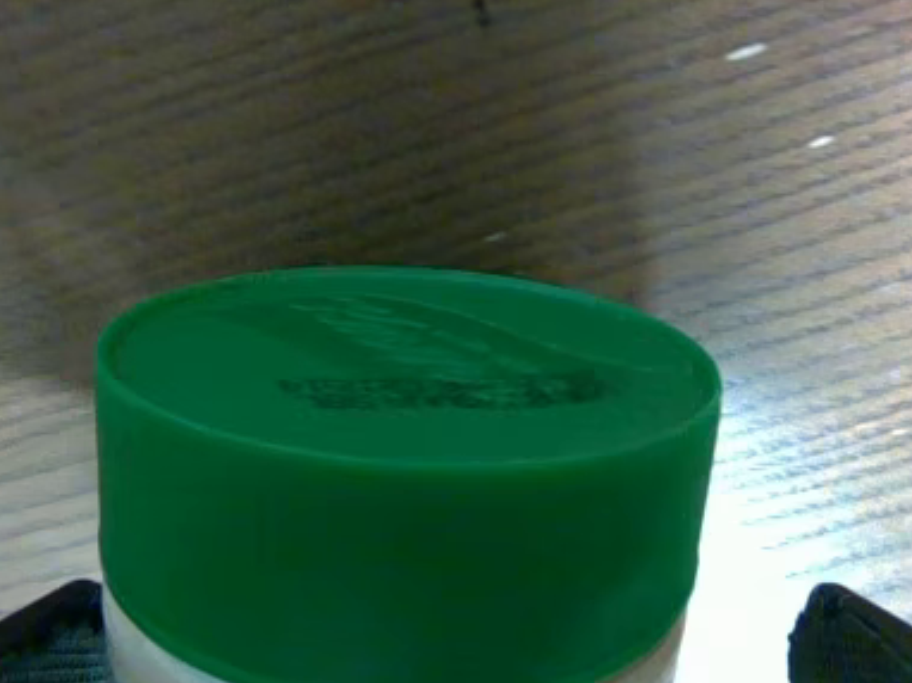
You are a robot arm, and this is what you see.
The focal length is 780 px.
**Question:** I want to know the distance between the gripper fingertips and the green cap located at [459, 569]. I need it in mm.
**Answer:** 32 mm

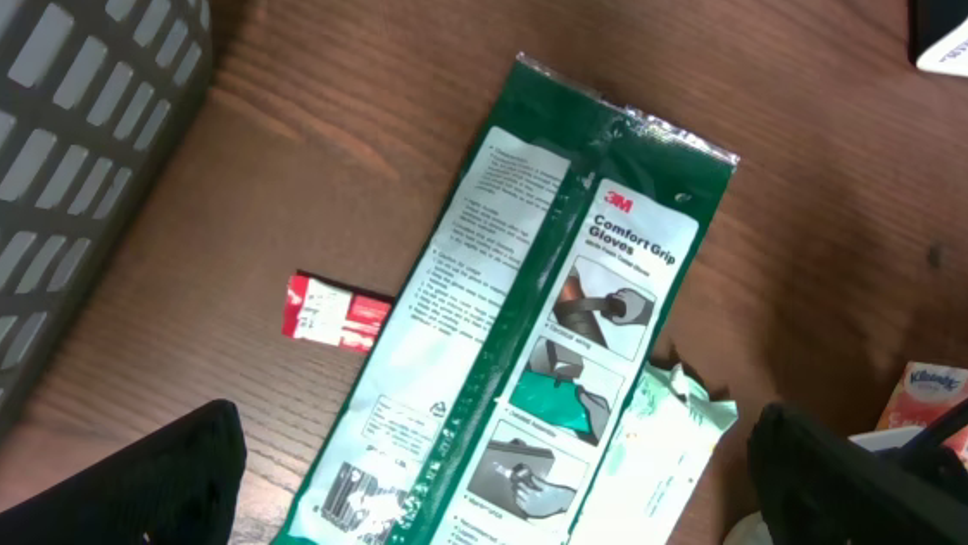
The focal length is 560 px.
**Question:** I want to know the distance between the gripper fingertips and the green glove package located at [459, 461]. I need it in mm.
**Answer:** 205 mm

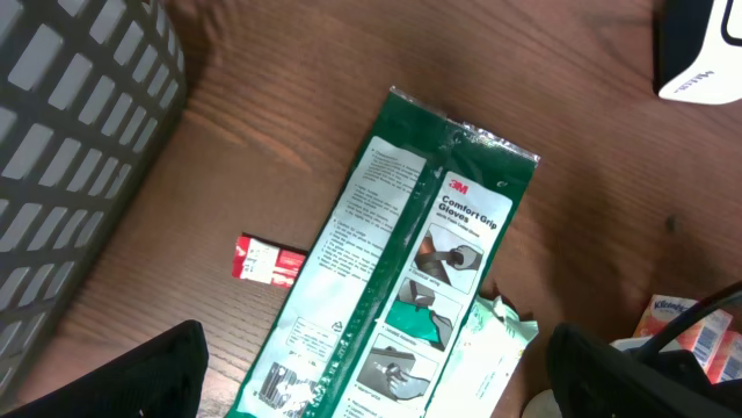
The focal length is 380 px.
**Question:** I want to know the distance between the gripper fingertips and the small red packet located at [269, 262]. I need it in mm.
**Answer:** 225 mm

